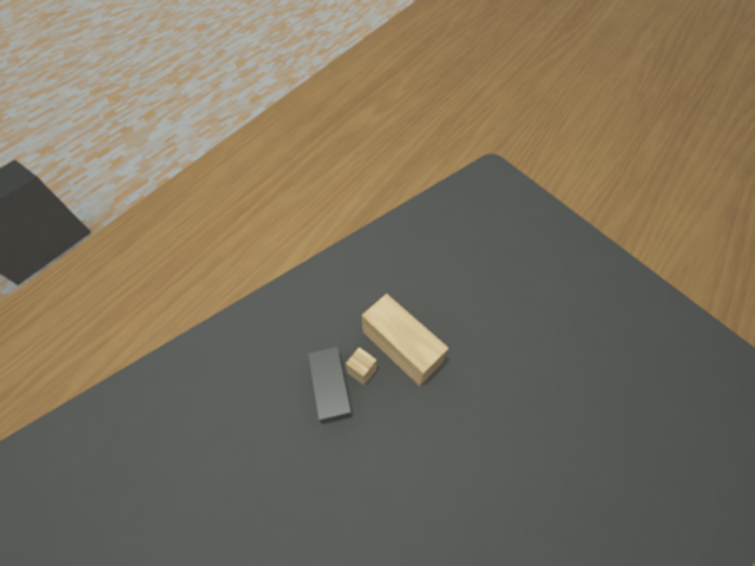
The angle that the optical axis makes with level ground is 59 deg.
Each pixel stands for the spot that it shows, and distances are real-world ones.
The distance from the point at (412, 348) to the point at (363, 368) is 44 mm.
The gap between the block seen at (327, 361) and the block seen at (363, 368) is 4 mm.
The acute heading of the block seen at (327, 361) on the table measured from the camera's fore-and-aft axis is 14 deg.
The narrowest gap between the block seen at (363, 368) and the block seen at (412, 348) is 17 mm.
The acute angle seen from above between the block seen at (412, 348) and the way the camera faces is 44 deg.
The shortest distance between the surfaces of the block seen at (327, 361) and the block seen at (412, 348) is 31 mm.
